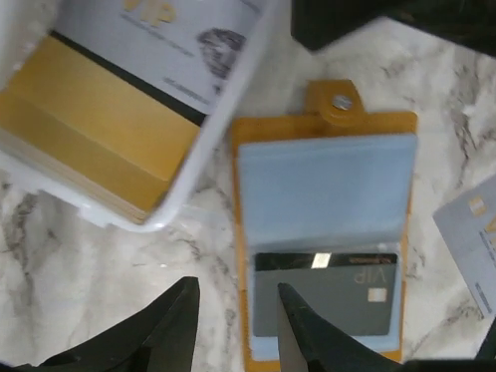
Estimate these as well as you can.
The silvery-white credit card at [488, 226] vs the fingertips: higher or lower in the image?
higher
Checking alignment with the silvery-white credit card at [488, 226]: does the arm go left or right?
right
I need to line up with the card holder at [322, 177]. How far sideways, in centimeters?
right 4.5 cm
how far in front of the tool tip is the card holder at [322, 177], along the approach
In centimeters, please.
8.1 cm
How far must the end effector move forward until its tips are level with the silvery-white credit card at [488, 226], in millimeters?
81 mm
